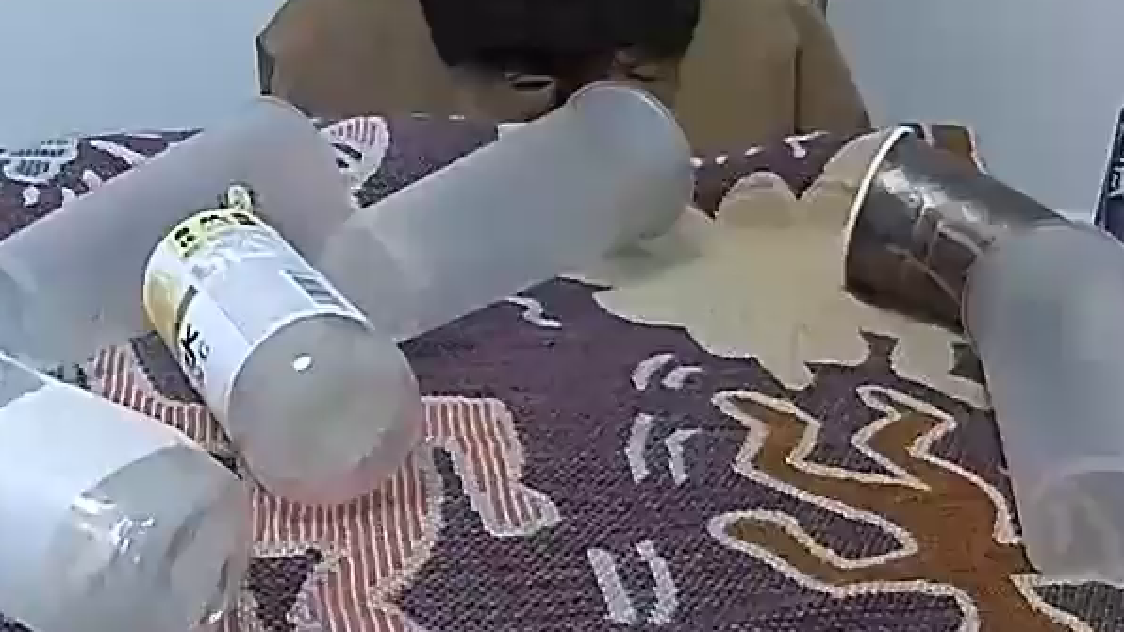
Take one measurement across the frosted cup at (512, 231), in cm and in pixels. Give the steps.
Real size ≈ 7.0 cm
Edge pixels: (472, 154), (539, 283)
Apparent size = √((539 − 472)² + (283 − 154)²) = 145 px
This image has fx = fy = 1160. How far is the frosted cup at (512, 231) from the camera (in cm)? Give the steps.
Depth = focal length × real size / apparent size = 1160 × 7.0 / 145 = 56.0 cm
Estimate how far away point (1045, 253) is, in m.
0.446
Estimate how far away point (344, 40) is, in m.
1.162
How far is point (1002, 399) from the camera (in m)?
0.424
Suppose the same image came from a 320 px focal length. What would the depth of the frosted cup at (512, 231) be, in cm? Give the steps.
Depth = focal length × real size / apparent size = 320 × 7.0 / 145 = 15.4 cm
